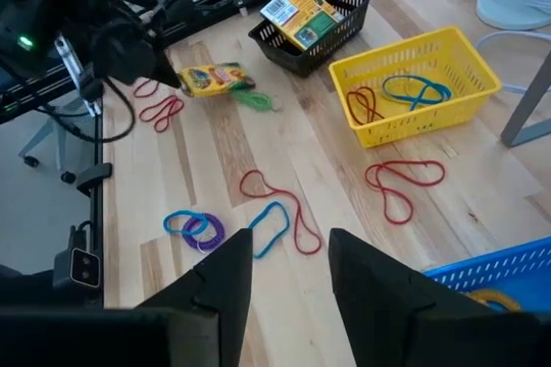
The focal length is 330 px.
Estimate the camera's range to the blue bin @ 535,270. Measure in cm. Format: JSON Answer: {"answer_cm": 28.6}
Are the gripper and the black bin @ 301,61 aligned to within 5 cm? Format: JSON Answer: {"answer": false}
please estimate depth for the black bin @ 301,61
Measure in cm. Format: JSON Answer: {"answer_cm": 45.8}
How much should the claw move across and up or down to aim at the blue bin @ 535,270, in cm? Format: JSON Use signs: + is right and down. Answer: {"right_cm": 22.9, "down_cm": 11.5}
